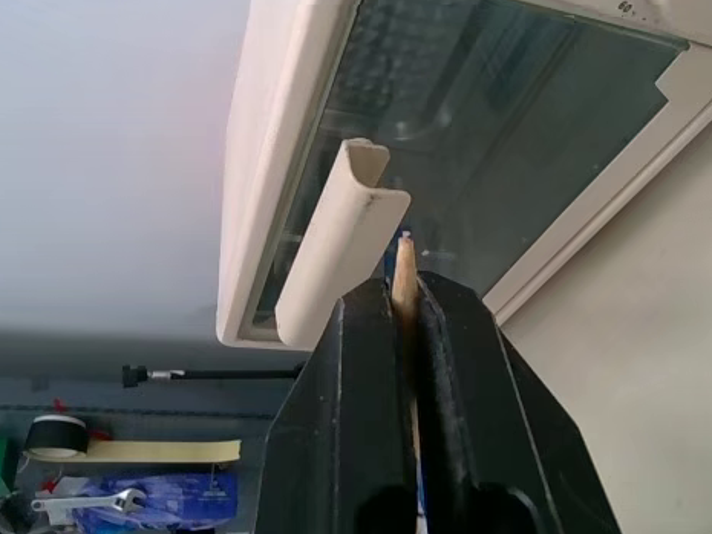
The distance from the camera to the spot at (362, 22) is 22.1 cm.
The estimated distance from the spot at (362, 22) to the spot at (72, 14) is 32.3 cm.
The estimated depth of the spot at (133, 207) from the camera is 63.8 cm.
The camera is separated from the spot at (339, 329) by 7.6 cm.
